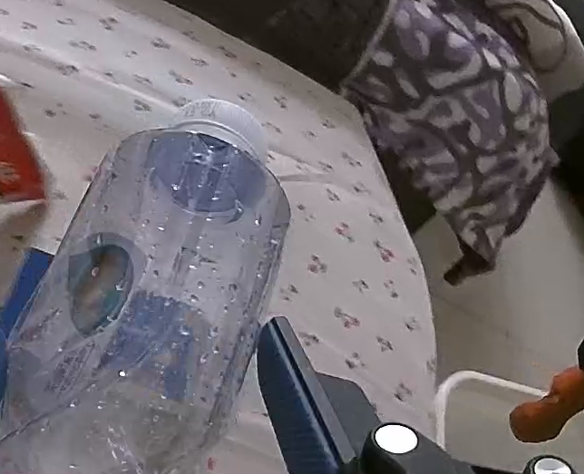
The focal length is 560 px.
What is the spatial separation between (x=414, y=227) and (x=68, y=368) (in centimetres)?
68.6

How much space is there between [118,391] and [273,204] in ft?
0.21

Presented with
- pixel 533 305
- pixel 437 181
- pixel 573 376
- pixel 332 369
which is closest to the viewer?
pixel 573 376

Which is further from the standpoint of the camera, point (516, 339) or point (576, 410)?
point (516, 339)

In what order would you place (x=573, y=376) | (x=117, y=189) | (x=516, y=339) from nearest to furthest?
(x=117, y=189), (x=573, y=376), (x=516, y=339)

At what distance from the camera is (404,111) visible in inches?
22.17

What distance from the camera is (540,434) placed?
0.757 feet

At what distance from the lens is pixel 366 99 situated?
1.839 feet

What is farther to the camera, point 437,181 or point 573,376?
point 437,181

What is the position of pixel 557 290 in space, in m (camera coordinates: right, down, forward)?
(0.553, 0.114, 1.057)

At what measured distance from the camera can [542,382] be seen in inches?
34.49

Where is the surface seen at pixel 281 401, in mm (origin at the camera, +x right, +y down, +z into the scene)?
(-1, 31, 103)

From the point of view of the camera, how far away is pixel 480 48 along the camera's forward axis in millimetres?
554

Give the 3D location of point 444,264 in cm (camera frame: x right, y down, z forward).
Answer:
(25.7, 4.7, 91.0)

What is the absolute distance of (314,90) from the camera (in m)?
0.51

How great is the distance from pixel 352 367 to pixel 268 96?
23.1cm

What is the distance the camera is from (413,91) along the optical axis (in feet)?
1.81

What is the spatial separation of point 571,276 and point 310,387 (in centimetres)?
120.3

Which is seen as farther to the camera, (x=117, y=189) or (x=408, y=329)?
(x=408, y=329)

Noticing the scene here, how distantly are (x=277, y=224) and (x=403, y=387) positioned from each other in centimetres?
24.3

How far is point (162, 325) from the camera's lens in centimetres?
10.8

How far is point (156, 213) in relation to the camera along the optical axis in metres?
0.13

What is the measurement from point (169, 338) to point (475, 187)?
53.6 cm
